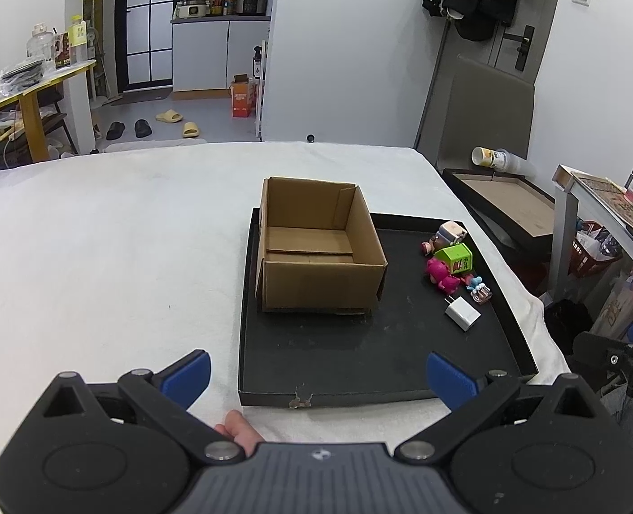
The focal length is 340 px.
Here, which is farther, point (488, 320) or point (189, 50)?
point (189, 50)

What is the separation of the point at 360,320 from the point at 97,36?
138.10 inches

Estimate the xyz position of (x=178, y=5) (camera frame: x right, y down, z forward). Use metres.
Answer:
(-1.186, -2.190, 2.089)

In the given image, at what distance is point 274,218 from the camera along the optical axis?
0.564m

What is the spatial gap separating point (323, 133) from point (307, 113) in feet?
0.520

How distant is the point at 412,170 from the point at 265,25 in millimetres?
2302

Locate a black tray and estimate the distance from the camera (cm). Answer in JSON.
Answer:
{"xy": [368, 355], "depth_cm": 42.1}

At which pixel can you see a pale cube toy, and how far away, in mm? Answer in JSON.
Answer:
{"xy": [451, 231], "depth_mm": 588}

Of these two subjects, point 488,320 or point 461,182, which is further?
point 461,182

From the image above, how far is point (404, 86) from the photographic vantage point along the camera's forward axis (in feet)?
5.568

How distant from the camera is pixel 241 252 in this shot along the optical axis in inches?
21.34

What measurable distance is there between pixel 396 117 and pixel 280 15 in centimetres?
89.4

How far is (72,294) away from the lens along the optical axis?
0.423m

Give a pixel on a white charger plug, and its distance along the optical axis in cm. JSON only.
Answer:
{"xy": [462, 313], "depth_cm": 47.3}

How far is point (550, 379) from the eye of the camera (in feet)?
1.321

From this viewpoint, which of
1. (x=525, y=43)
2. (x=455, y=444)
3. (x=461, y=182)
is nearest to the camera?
(x=455, y=444)

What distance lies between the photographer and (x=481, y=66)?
886 millimetres

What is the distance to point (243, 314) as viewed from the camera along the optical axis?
420mm

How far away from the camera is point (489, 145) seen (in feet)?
3.343

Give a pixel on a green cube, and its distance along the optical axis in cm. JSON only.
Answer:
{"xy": [456, 256], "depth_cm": 52.8}

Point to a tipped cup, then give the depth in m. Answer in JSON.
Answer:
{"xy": [485, 156], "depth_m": 0.960}

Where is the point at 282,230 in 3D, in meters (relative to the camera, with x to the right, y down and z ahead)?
(-0.058, -0.045, 0.571)

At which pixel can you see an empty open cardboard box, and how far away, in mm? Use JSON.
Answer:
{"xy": [318, 246], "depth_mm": 554}
